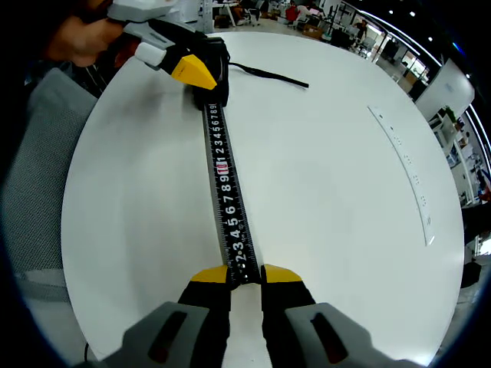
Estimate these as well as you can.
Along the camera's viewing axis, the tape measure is 12.0 cm out.
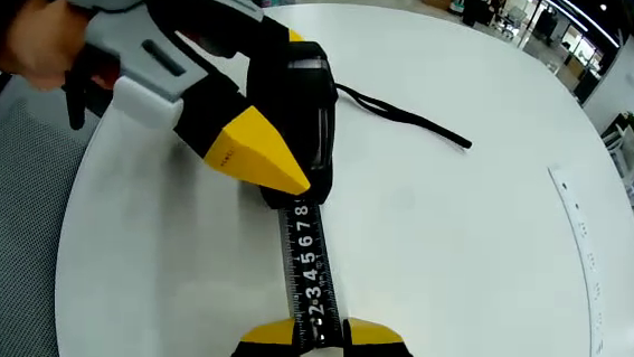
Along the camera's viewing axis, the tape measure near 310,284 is 12.0 cm out.
